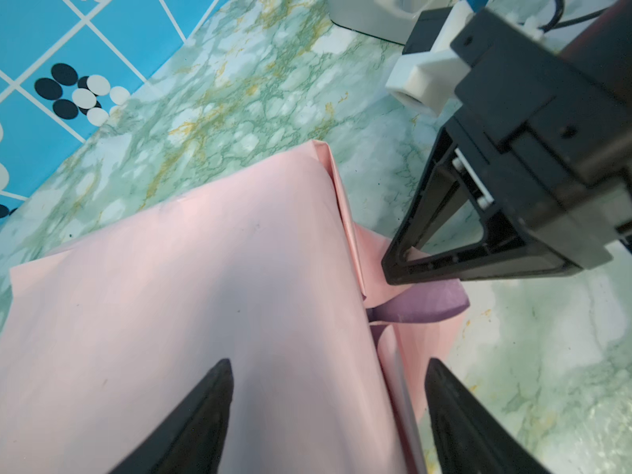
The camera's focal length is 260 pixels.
Q: how far are the fingertips from the creased pale-pink paper sheet at <235, 273>?
6.4 centimeters

